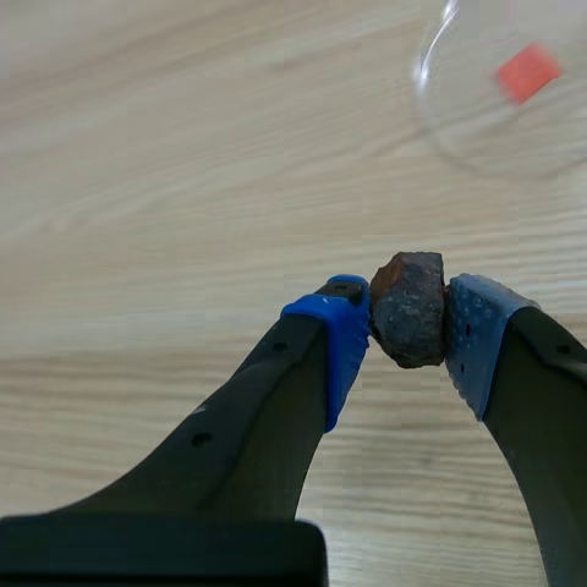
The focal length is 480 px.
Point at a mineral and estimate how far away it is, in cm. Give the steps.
Pixel: (407, 307)
Edge pixels: (407, 252), (407, 368)
Apparent size = 368 - 252 = 116 px
Physical size ≈ 3.4 cm
Depth = focal length · physical size / apparent size = 480 · 3.4 / 116 = 14.1 cm
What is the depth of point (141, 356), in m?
0.252
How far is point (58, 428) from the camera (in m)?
0.268
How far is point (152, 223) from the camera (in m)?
0.267
